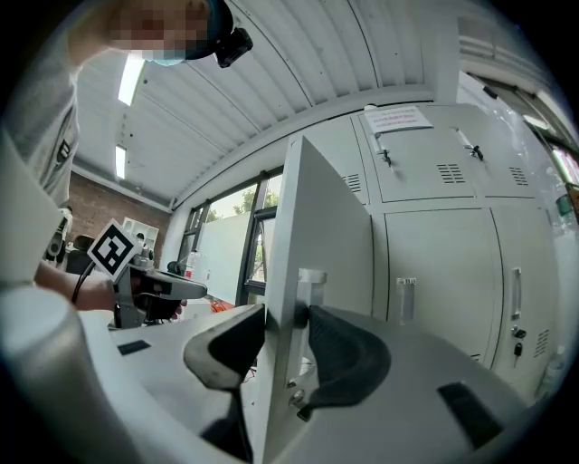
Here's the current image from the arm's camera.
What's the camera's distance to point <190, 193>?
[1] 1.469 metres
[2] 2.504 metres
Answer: [2] 2.504 metres
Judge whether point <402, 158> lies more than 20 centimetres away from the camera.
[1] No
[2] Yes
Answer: [2] Yes
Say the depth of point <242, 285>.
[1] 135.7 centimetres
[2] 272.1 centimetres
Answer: [1] 135.7 centimetres
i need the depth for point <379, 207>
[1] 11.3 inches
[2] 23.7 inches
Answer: [1] 11.3 inches
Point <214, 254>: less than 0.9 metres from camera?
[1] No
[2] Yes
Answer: [1] No
